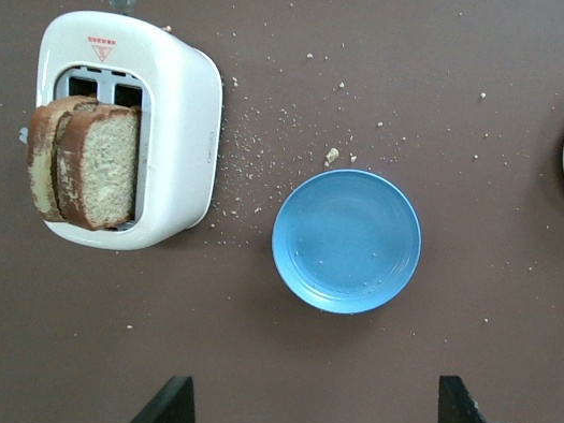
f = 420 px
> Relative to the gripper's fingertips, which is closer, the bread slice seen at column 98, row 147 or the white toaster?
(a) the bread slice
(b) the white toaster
a
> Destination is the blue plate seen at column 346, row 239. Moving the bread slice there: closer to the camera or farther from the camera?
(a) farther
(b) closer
a
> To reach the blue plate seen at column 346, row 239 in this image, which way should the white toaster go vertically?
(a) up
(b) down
b
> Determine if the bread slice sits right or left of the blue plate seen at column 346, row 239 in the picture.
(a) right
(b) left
b
